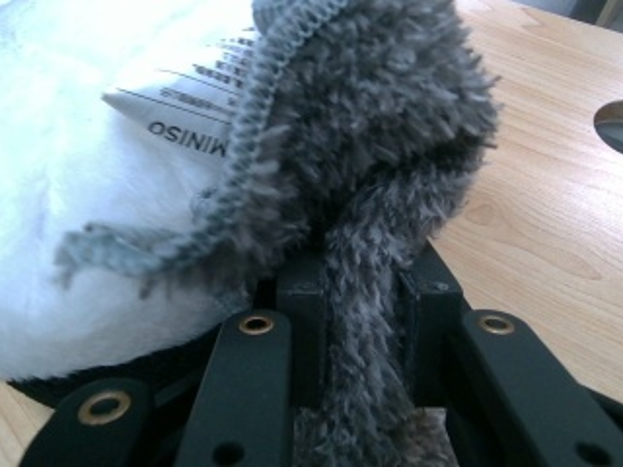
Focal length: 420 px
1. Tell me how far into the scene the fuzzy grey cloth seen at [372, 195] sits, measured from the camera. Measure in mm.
83 millimeters
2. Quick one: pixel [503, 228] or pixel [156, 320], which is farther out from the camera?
pixel [503, 228]
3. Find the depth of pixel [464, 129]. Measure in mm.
79 millimeters
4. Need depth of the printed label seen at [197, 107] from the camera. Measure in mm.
78 millimeters
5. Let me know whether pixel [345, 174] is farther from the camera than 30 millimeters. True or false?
true
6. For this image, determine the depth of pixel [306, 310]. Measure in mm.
75 millimeters
